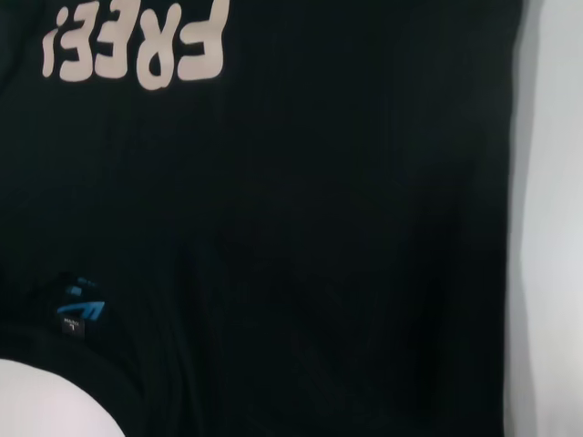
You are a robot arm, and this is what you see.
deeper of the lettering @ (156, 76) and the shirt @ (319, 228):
The lettering
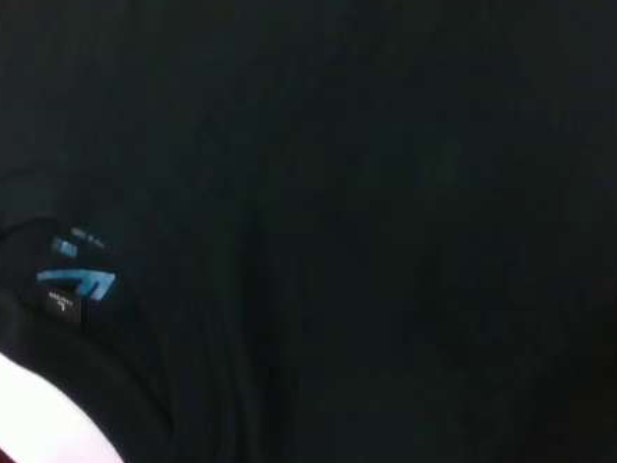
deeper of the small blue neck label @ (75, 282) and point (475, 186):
The small blue neck label @ (75, 282)
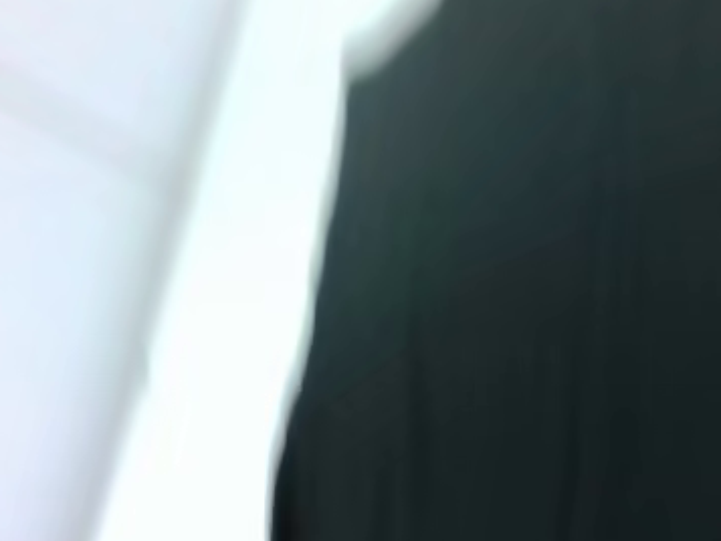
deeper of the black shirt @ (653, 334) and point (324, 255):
Point (324, 255)
